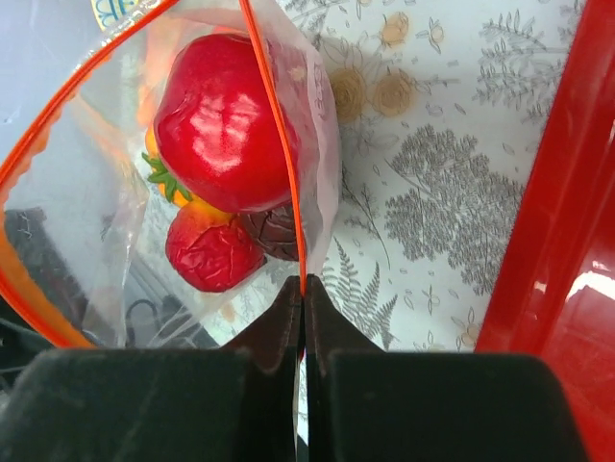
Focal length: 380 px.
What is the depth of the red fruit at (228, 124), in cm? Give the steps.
Actual size ≈ 5.0 cm
Endpoints: (158, 145), (272, 112)
Size in the image = √((272 - 158)² + (145 - 112)²) = 119 px
Distance = focal length × actual size / size in the image = 380 × 5.0 / 119 = 16.0 cm
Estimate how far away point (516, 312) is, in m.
0.15
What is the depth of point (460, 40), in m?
0.21
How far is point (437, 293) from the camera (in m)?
0.26
